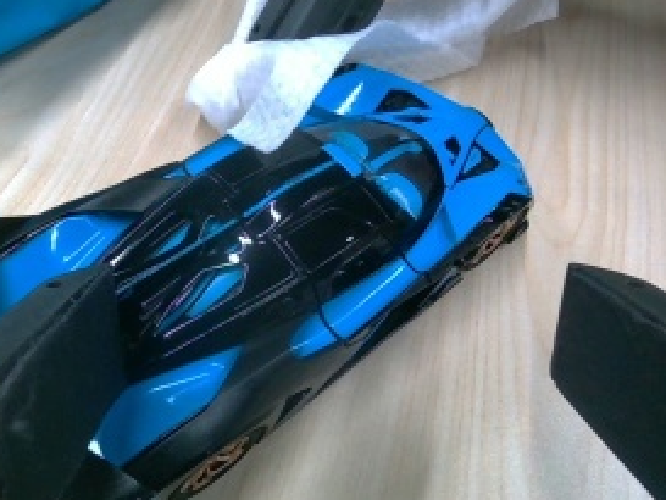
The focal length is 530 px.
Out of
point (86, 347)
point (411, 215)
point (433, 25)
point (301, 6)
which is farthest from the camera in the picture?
point (433, 25)

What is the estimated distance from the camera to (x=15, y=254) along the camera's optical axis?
99 mm

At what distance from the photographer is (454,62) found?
19.6 centimetres

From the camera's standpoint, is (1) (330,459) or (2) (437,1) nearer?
(1) (330,459)

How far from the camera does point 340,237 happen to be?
11.4cm

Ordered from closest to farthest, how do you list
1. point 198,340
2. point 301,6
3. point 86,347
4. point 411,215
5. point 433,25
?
1. point 86,347
2. point 198,340
3. point 411,215
4. point 301,6
5. point 433,25

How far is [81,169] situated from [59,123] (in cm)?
2.2

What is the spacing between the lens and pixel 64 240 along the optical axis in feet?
0.343

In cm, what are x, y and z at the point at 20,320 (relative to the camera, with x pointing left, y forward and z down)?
(4.0, 6.3, 0.9)

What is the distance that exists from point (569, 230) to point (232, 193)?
10.5 centimetres

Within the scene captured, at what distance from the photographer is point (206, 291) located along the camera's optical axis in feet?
0.334

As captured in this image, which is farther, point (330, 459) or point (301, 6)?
point (301, 6)

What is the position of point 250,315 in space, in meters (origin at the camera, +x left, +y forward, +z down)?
(0.016, 0.102, 0.013)

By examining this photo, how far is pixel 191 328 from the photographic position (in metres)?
0.099

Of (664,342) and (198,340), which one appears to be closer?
(664,342)

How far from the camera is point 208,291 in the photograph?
102mm

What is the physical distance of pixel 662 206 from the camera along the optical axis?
176 millimetres

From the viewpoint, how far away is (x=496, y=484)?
0.120m

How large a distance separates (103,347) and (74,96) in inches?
4.86

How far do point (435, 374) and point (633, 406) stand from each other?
5.6cm

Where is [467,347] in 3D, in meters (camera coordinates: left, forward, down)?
(-0.034, 0.137, 0.025)

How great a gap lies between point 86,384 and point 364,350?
0.063 metres

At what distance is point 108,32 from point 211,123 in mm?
64
